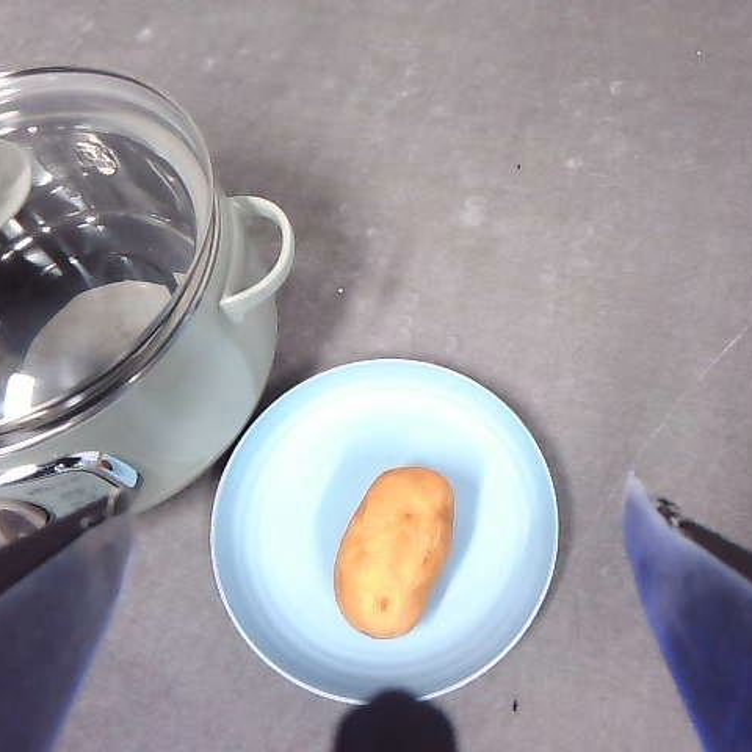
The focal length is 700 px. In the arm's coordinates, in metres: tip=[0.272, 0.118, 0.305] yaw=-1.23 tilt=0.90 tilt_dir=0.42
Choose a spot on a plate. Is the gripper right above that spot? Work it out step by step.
Plate: pixel (497, 455)
Spot straight below the gripper: (427, 687)
Error right in the picture ≈ 0.046 m
Error up in the picture ≈ 0.130 m
Picture right, in the arm's axes = (cos(yaw), sin(yaw)) = (cos(-1.23), sin(-1.23)) = (0.334, -0.942)
Picture up, in the arm's axes = (-sin(yaw), cos(yaw)) = (0.942, 0.334)
Move = error right * picture right + error up * picture up = 0.046 * (0.334, -0.942) + 0.130 * (0.942, 0.334) = (0.138, 0.000) m
Target = tip + move = (0.272, 0.118) + (0.138, 0.000) = (0.410, 0.118) m
Length of the move = sqrt(0.138^2 + 0.000^2) = 0.138 m
Lined up (within 0.02 m)? 0.138 >= 0.02, so no
